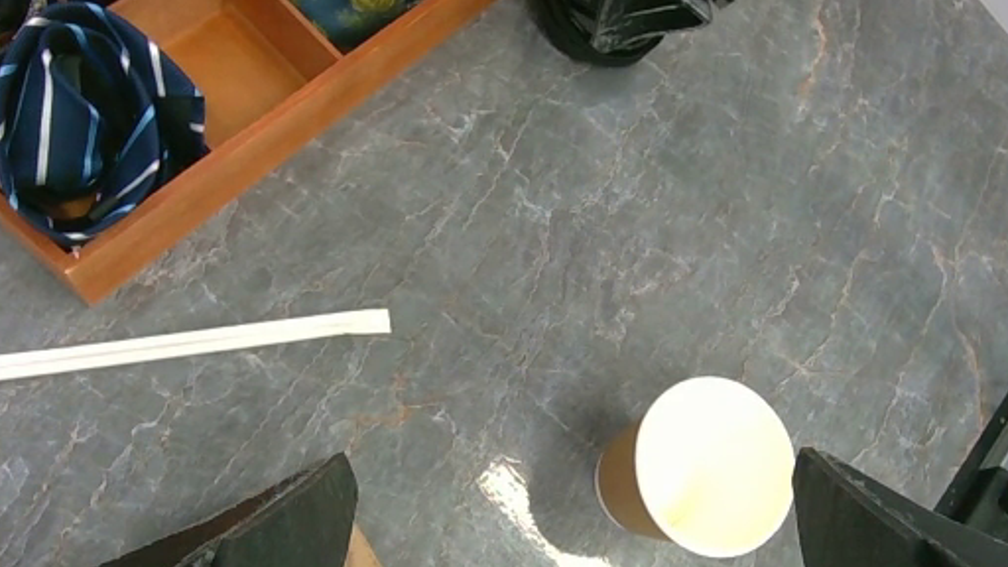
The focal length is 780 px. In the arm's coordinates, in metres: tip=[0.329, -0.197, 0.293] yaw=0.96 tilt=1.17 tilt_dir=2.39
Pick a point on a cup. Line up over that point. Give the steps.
Cup: at (693, 477)
Going straight down, the gripper lands at: (410, 548)
Gap right in the image: about 0.126 m
Gap up in the image: about 0.032 m
Image right, in the arm's axes = (cos(yaw), sin(yaw)) = (cos(0.96), sin(0.96)) = (0.574, 0.819)
Image up, in the arm's axes = (-sin(yaw), cos(yaw)) = (-0.819, 0.574)
Move = gap right * image right + gap up * image up = 0.126 * (0.574, 0.819) + 0.032 * (-0.819, 0.574) = (0.046, 0.122) m
New position = tip + move = (0.329, -0.197) + (0.046, 0.122) = (0.375, -0.075) m
Length of the move = sqrt(0.046^2 + 0.122^2) = 0.130 m
Lined up to begin with (within 0.02 m)? 0.130 >= 0.02, so no
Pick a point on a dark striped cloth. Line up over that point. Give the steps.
Dark striped cloth: at (85, 117)
Going straight down, the gripper lands at: (410, 548)
Gap right in the image: about -0.159 m
Gap up in the image: about 0.178 m
Image right, in the arm's axes = (cos(yaw), sin(yaw)) = (cos(0.96), sin(0.96)) = (0.574, 0.819)
Image up, in the arm's axes = (-sin(yaw), cos(yaw)) = (-0.819, 0.574)
Move = gap right * image right + gap up * image up = -0.159 * (0.574, 0.819) + 0.178 * (-0.819, 0.574) = (-0.237, -0.028) m
New position = tip + move = (0.329, -0.197) + (-0.237, -0.028) = (0.092, -0.225) m
Length of the move = sqrt((-0.237)^2 + (-0.028)^2) = 0.239 m
Lined up to begin with (within 0.02 m)? 0.239 >= 0.02, so no
